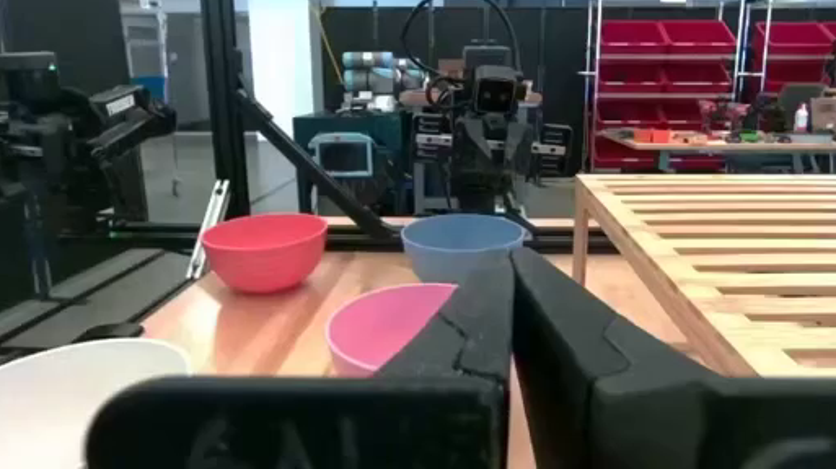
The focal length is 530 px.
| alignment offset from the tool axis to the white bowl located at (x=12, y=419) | 297 mm left; 209 mm down |
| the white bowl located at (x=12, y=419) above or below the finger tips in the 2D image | below |
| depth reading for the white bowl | 337 mm |
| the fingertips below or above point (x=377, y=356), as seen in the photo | above |
